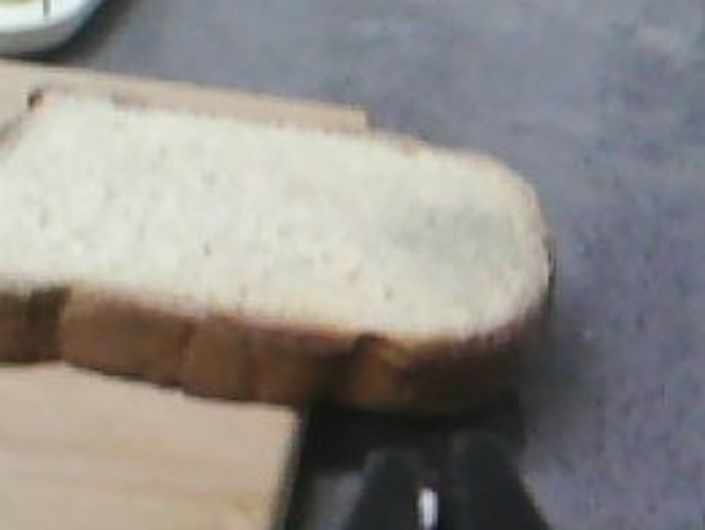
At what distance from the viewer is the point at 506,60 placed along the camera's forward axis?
527 millimetres

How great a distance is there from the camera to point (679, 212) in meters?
0.412

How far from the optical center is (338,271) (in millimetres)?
293

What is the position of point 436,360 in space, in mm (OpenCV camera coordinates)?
(17, 19, 272)

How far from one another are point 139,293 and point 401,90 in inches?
9.17

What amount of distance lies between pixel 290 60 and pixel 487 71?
0.078 m

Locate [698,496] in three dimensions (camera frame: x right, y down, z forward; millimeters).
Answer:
(73, 49, 283)

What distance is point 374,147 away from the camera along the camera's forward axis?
353 millimetres

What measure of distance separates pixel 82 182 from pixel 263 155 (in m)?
0.049

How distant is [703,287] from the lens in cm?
36.8

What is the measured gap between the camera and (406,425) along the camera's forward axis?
300mm

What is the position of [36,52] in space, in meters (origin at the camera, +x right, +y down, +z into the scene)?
(-0.111, -0.075, 0.473)

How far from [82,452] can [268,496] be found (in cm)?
3.6

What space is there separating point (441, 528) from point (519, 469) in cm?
19.7

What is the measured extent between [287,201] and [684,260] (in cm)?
12.7

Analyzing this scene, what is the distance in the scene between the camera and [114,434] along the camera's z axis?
25.9 cm

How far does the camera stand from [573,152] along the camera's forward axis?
0.447 meters

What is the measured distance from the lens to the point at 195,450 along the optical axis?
25.7 cm
